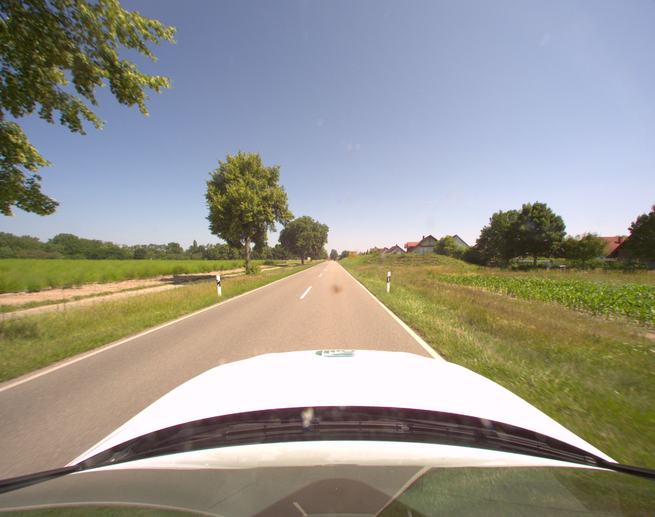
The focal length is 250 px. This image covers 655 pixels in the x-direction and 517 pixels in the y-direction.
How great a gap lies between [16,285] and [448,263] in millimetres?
50141

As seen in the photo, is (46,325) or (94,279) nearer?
(46,325)

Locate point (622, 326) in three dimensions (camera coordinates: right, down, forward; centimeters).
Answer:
(731, 172, 617)

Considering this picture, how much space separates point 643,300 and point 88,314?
17239mm

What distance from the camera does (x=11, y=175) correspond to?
206 inches

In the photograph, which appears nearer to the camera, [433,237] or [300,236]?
[300,236]

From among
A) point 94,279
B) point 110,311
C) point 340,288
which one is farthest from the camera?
point 94,279

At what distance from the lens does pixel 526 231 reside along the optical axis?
37.8 meters

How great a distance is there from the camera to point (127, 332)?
17.2ft

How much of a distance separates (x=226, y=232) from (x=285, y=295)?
11944 millimetres

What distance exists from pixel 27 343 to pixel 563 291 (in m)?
18.2

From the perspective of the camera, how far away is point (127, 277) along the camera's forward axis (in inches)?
824

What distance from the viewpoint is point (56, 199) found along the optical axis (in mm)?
5169

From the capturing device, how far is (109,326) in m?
5.81

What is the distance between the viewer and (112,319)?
684 centimetres

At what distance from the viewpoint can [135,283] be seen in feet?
61.3

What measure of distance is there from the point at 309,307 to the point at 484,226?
55265 mm

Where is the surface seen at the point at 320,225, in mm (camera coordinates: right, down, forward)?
(-2748, -7359, 56996)

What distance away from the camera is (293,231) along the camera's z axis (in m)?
56.5

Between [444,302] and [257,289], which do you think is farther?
[257,289]

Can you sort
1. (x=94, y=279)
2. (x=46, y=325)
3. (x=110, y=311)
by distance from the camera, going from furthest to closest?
(x=94, y=279) → (x=110, y=311) → (x=46, y=325)

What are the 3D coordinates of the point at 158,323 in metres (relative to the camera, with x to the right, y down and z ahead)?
(-4.35, 1.64, 6.15)

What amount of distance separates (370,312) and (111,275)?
21.7 metres
